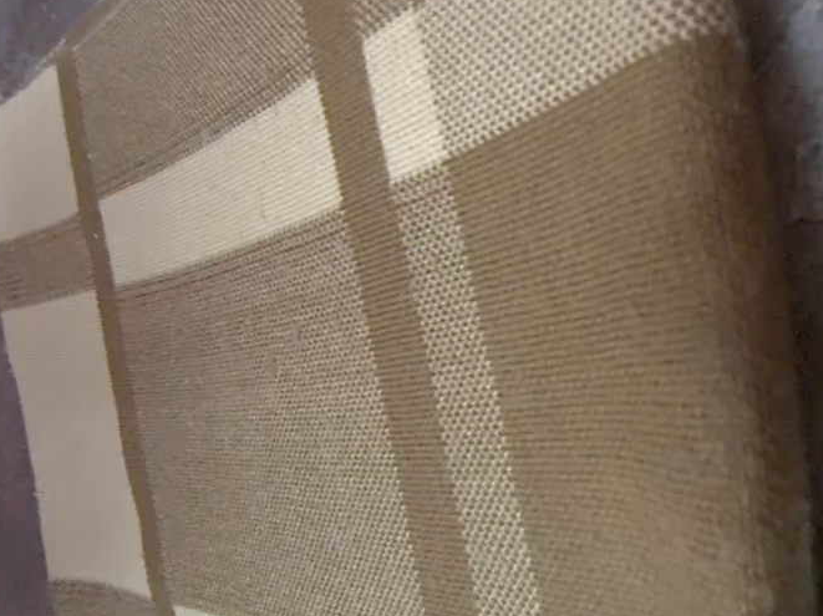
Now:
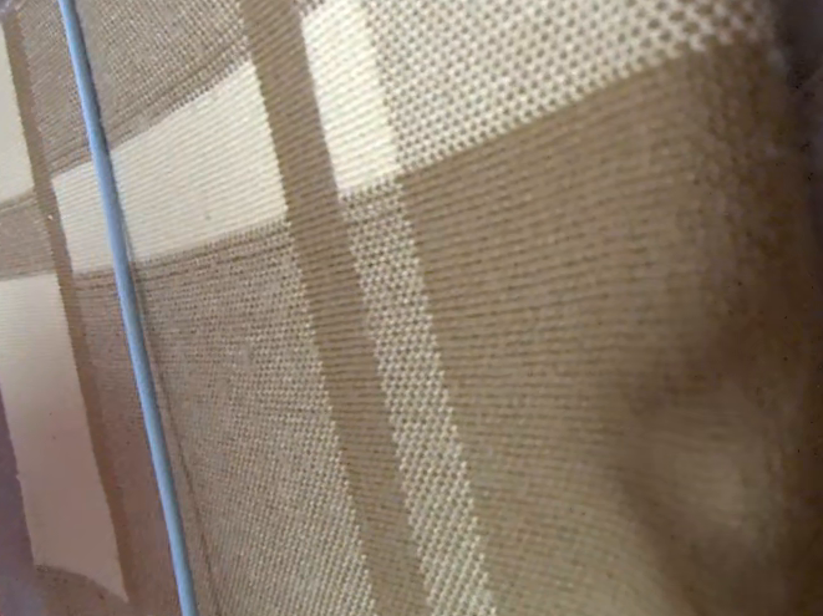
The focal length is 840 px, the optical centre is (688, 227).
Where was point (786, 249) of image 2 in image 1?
[749, 179]
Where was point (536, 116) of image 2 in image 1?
[561, 100]
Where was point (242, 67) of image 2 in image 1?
[305, 84]
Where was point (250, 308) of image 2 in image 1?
[300, 290]
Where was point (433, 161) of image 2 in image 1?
[476, 144]
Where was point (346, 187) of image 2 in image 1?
[397, 174]
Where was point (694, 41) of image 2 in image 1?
[682, 33]
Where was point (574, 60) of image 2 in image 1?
[593, 55]
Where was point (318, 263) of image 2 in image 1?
[368, 241]
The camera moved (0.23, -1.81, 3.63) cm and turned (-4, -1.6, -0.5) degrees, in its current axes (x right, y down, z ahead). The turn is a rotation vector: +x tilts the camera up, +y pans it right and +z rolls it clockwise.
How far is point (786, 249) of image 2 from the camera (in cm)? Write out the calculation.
In image 1: (749, 179)
Lens distortion: small
Corrected for the turn = (749, 179) rotated by (4, 1.6, 0.5) degrees = (774, 120)
Parallax in y = 120 - 249 = -129 px
Pixels from centre = 120 - 227 = -107 px
Depth = (focal length * move down - pixels from centre * move ahead) / parallax = (840 * (-1.81) - (-107) * 3.63) / (-129) = (-1520.4 - (-388.41)) / (-129) = -1131.99 / (-129) = 8.8 cm
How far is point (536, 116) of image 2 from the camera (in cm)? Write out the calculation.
In image 1: (561, 100)
Lens distortion: small, but non-square pixels can throw off triangulation
Depth by eye: about 11.4 cm
